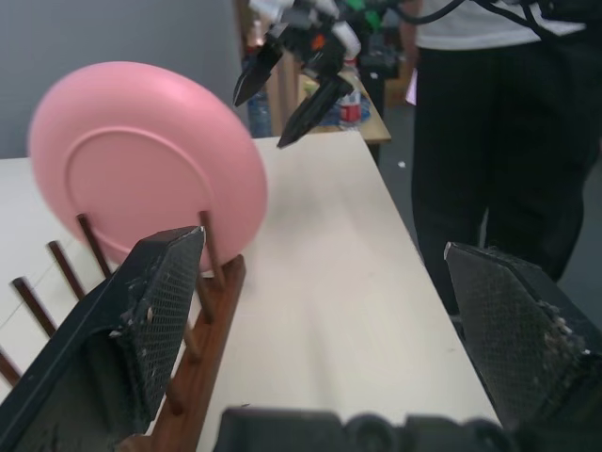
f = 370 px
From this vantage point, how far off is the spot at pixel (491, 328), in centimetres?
about 8.0 centimetres
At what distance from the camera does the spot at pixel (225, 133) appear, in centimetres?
about 24.4 centimetres
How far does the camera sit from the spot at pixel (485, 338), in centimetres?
about 8.3 centimetres
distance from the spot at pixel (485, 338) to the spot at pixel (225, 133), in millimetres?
about 204 millimetres
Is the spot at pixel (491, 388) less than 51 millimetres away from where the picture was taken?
no
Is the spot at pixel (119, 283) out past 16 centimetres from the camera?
no
